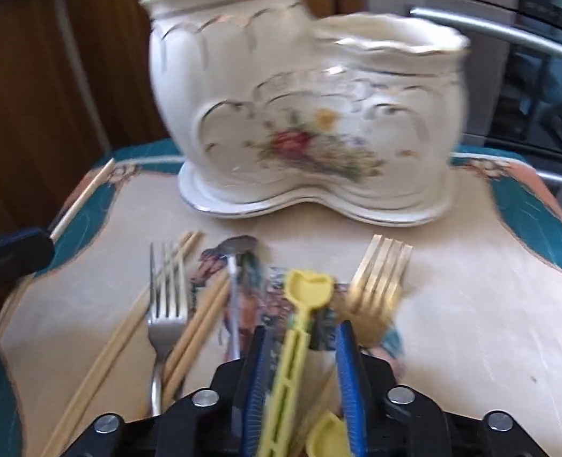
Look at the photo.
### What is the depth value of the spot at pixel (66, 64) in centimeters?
43.0 cm

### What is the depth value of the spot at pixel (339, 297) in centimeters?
17.2 cm

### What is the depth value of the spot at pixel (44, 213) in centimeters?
44.1 cm

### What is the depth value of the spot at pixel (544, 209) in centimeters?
19.9 cm

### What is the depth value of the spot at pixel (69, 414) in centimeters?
13.1 cm

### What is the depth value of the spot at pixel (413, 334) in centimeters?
15.0 cm

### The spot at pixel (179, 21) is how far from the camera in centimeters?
12.4 cm

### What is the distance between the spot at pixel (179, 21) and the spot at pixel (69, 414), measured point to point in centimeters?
20.5 cm

